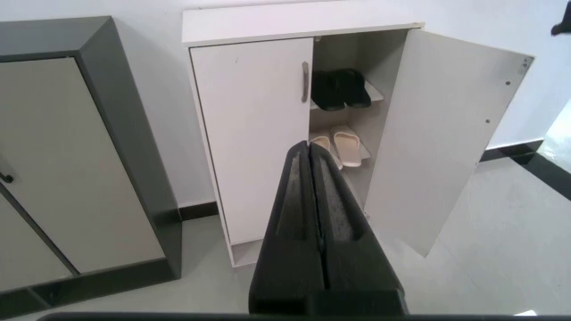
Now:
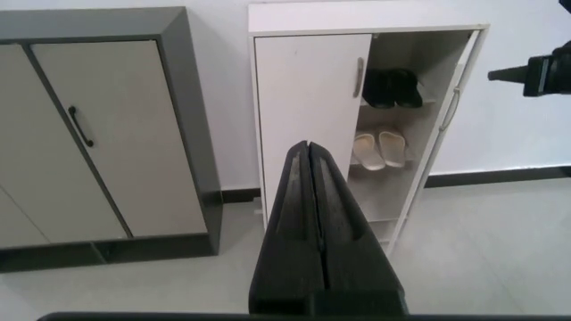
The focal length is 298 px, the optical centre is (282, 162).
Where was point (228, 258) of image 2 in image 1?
[193, 279]
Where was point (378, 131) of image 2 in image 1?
[332, 132]
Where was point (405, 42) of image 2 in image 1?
[349, 42]
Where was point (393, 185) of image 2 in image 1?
[353, 183]
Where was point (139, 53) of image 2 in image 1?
[57, 72]
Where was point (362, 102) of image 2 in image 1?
[312, 106]
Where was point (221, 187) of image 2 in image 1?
[178, 204]
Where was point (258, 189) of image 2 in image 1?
[214, 203]
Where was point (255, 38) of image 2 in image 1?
[190, 49]
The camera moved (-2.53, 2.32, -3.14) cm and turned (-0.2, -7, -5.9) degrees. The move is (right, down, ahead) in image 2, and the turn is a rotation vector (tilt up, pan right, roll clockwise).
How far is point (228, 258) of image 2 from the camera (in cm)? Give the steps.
Match in image 1: (193, 279)
Lens distortion: small
Corrected for the turn = (193, 279) rotated by (0.2, 7, 5.9) degrees = (220, 267)
Parallax in y = 267 − 258 = 9 px, too small to triangulate
Estimated depth ≈ 106.4 cm
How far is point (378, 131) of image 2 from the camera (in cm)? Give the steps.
Match in image 1: (332, 132)
Lens distortion: small
Corrected for the turn = (332, 132) rotated by (0.2, 7, 5.9) degrees = (373, 137)
Parallax in y = 137 − 131 = 6 px, too small to triangulate
Estimated depth ≈ 98.4 cm
